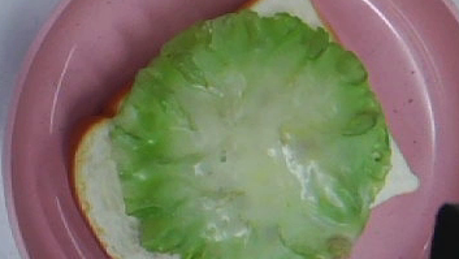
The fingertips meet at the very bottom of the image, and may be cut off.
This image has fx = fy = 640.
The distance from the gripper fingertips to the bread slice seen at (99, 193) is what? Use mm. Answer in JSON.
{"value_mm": 147}

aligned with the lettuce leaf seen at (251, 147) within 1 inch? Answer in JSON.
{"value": false}

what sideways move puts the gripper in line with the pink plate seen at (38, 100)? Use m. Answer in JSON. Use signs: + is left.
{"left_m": 0.054}

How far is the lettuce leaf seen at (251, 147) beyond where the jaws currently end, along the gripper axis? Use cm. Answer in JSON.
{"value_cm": 13.7}

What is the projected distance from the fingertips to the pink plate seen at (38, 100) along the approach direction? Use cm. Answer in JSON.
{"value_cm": 15.0}

